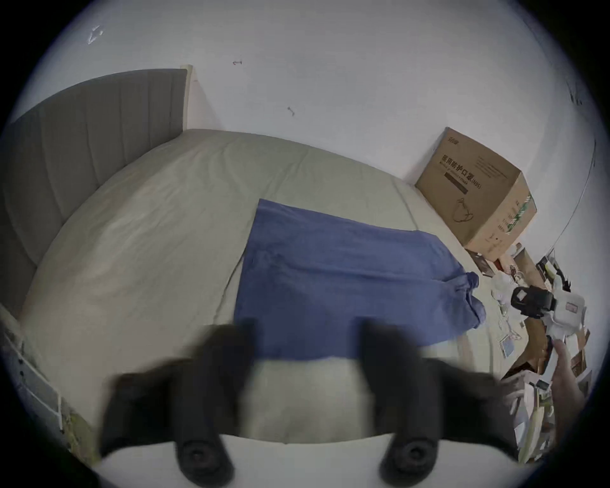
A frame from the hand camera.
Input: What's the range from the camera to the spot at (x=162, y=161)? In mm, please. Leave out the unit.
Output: 446
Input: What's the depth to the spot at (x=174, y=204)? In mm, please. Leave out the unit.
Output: 330
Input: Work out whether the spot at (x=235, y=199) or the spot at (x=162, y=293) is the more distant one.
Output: spot at (x=235, y=199)
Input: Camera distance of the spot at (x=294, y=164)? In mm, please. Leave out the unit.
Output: 642
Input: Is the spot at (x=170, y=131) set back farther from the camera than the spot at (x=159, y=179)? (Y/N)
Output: Y
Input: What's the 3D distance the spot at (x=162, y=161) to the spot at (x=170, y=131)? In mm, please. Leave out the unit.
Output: 360
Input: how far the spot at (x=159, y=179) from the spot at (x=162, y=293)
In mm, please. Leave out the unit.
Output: 361
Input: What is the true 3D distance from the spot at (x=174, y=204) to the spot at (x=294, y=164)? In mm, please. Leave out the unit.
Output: 455
